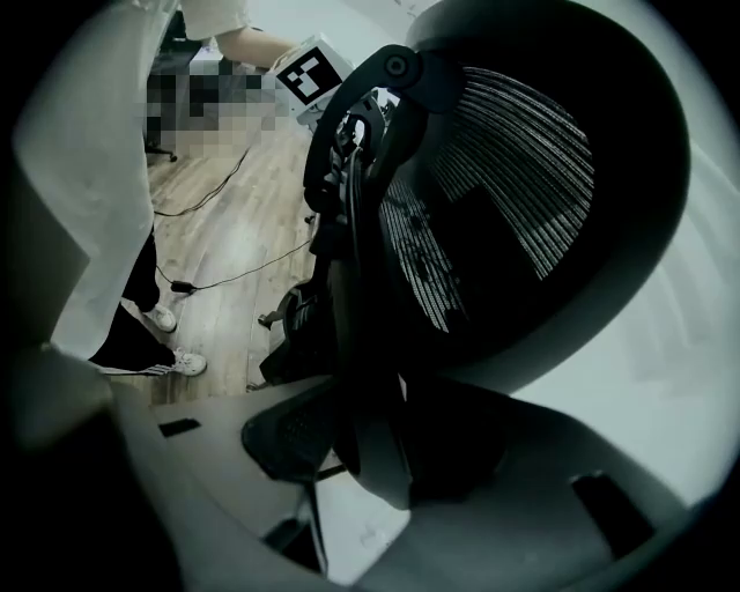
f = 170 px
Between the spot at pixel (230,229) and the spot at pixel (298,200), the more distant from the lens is the spot at pixel (298,200).
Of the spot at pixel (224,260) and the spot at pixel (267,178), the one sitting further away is the spot at pixel (267,178).
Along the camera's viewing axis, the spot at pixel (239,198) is 1.11 m out.
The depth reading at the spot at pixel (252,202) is 1.18 m.
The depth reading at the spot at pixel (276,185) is 1.43 m.
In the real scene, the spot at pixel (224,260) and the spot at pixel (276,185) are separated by 1.00 m, point to point.
